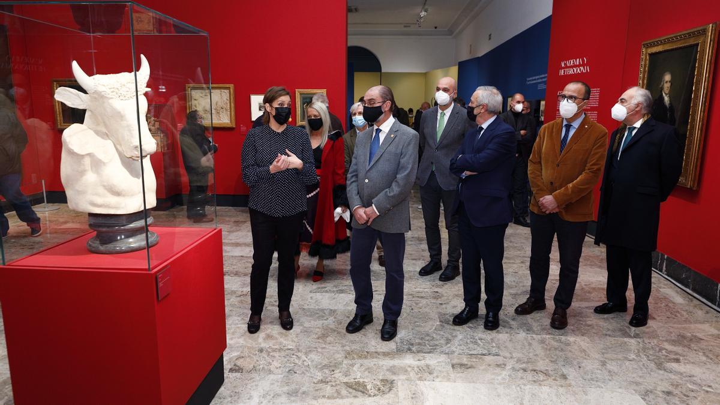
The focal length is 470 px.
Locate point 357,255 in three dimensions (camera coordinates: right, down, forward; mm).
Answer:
(-21, 409, 3646)

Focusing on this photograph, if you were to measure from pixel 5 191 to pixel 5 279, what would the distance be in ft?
1.34

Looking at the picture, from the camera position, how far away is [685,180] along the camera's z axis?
15.9 feet

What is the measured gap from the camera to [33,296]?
215 centimetres

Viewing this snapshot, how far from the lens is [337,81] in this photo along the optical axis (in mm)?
8367

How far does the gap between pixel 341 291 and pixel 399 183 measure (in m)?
1.76

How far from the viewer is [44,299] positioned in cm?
215

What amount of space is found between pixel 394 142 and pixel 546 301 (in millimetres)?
2359

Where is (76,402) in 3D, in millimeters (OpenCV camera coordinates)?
(-1346, 949, 2236)

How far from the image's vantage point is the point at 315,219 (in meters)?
4.87

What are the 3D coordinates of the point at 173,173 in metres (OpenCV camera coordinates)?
(-0.98, -0.15, 2.47)

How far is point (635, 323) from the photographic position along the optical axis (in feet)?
13.0

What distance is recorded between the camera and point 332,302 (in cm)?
444

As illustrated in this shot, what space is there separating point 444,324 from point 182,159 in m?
2.56

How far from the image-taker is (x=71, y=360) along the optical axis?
2199 millimetres

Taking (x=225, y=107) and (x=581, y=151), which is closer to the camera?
(x=581, y=151)

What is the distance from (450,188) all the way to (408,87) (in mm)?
14055

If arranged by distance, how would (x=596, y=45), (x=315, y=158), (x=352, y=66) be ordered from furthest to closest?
(x=352, y=66) → (x=596, y=45) → (x=315, y=158)

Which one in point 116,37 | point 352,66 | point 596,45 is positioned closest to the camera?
point 116,37

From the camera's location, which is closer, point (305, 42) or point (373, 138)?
point (373, 138)

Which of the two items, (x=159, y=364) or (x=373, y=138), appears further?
(x=373, y=138)

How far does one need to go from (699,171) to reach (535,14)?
5867mm

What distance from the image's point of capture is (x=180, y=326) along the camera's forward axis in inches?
94.4
